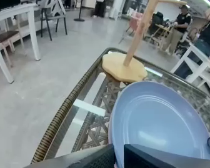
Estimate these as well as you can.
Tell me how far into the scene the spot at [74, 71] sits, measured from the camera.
Somewhere near 1.280 m.

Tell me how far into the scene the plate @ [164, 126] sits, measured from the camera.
Somewhere near 0.148 m.

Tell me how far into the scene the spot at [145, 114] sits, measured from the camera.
Somewhere near 0.154 m.

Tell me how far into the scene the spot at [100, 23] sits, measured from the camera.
Somewhere near 3.432 m.

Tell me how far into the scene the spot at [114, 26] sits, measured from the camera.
Somewhere near 3.661 m.

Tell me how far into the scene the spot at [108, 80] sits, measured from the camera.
Somewhere near 0.268 m.

